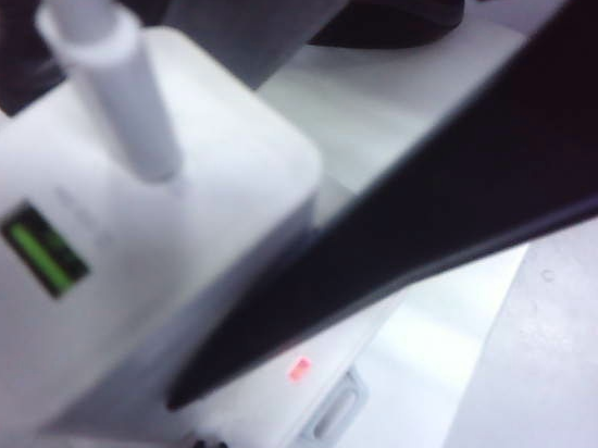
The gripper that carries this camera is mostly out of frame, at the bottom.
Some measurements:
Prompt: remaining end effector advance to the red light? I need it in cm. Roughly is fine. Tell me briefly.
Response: Roughly 3 centimetres.

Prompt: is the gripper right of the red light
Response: No.

